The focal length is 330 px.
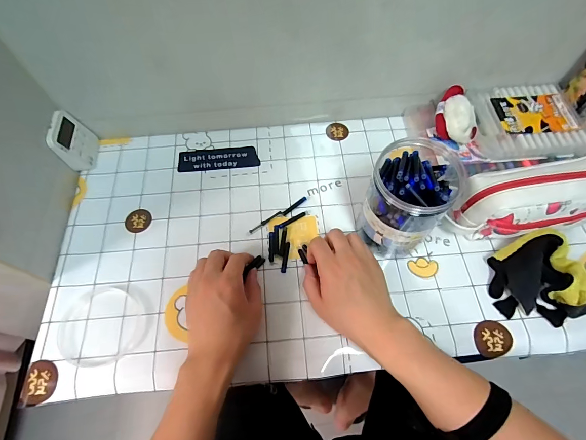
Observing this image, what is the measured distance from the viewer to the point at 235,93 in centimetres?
57.0

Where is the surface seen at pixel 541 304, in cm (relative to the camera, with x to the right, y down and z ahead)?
(34.2, 11.6, 45.0)

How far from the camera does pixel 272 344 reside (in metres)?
0.425

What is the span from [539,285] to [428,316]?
157 millimetres

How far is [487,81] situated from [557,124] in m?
0.129

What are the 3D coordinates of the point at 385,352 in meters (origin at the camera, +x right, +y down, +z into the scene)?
(0.101, 0.145, 0.359)

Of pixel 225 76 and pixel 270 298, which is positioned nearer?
pixel 270 298

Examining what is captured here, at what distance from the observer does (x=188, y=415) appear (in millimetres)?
318

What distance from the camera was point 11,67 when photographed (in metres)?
0.449

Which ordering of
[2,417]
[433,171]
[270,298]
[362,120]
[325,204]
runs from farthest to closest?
[2,417] → [362,120] → [325,204] → [270,298] → [433,171]

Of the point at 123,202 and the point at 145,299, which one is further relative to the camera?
the point at 123,202

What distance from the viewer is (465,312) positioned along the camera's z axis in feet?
1.461

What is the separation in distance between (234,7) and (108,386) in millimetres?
548

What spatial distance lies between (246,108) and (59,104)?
300 mm

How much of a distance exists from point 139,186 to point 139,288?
0.178 m

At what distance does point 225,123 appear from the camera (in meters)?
0.598

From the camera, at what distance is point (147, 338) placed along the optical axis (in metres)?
0.429

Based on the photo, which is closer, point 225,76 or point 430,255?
point 430,255

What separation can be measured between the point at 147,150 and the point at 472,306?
575 mm

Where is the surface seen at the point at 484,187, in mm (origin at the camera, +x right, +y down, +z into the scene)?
(263, -44, 449)

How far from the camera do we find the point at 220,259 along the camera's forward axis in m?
0.423

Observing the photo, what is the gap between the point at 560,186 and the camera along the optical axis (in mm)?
416

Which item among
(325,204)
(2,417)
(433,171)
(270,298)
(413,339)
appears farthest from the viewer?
(2,417)
